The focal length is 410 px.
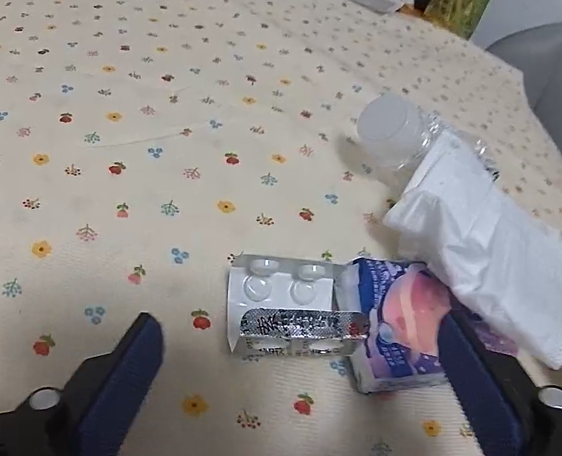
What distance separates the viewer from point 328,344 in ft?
0.423

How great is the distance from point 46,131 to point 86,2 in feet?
0.578

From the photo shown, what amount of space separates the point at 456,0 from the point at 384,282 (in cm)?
55.8

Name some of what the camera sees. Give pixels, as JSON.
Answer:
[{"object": "clear foil-backed blister pack", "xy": [288, 307]}]

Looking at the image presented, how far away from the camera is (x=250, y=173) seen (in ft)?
0.641

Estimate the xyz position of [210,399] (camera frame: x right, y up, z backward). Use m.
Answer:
(-0.023, -0.055, -0.122)

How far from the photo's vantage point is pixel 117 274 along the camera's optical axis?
0.457ft

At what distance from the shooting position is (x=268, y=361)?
0.137 metres

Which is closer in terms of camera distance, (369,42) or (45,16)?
(45,16)

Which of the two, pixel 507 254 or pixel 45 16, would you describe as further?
pixel 45 16

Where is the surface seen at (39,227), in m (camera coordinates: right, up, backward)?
(-0.094, -0.001, -0.140)

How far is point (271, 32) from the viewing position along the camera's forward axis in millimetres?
314

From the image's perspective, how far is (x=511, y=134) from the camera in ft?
1.150

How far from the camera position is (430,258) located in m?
0.157

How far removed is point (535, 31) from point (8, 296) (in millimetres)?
773

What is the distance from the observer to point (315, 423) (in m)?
0.126

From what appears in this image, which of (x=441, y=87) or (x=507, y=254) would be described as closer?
(x=507, y=254)

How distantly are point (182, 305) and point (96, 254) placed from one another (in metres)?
0.038
